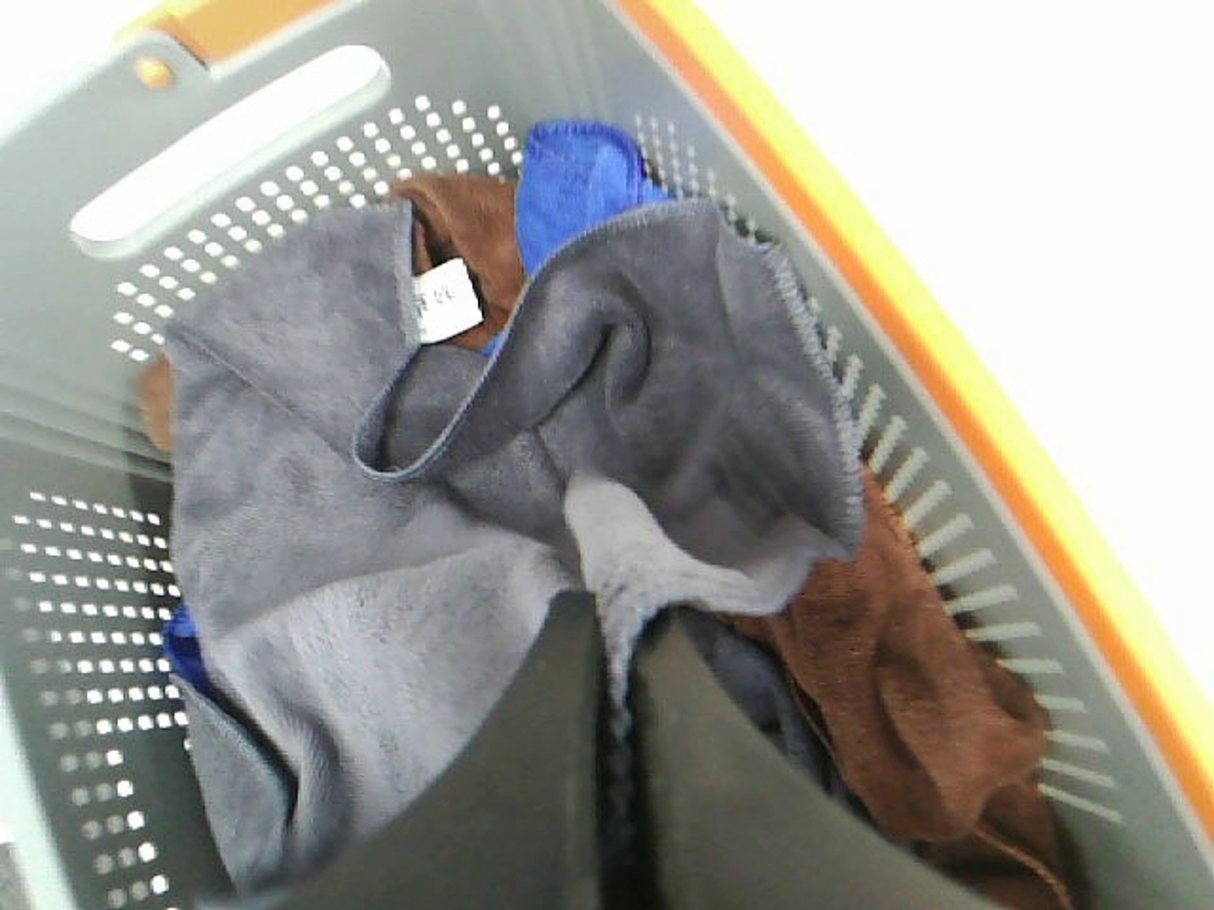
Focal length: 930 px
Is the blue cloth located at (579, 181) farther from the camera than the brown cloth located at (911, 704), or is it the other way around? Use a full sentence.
Between the blue cloth located at (579, 181) and the brown cloth located at (911, 704), the more distant from the lens is the blue cloth.
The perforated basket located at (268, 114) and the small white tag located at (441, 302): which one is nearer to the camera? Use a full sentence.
Checking the perforated basket located at (268, 114) against the small white tag located at (441, 302), the one with less depth is the perforated basket.
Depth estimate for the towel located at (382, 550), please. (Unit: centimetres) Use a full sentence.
Measured from the camera, the towel located at (382, 550) is 35.0 cm away.
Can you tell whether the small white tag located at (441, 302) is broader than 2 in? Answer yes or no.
No
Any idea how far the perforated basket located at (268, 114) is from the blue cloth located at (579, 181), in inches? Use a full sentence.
The distance of the perforated basket located at (268, 114) from the blue cloth located at (579, 181) is about 4.1 in.
